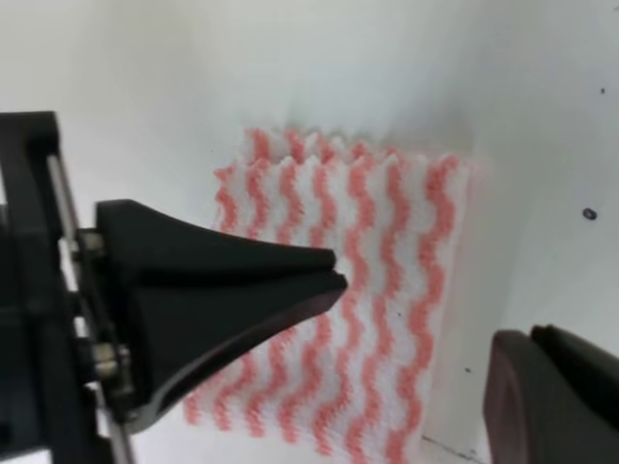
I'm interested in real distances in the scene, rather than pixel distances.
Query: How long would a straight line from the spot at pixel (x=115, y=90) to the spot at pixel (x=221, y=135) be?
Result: 7.1cm
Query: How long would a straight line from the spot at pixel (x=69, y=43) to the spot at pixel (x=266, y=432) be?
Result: 22.0cm
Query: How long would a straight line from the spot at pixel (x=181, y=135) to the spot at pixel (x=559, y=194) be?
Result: 16.0cm
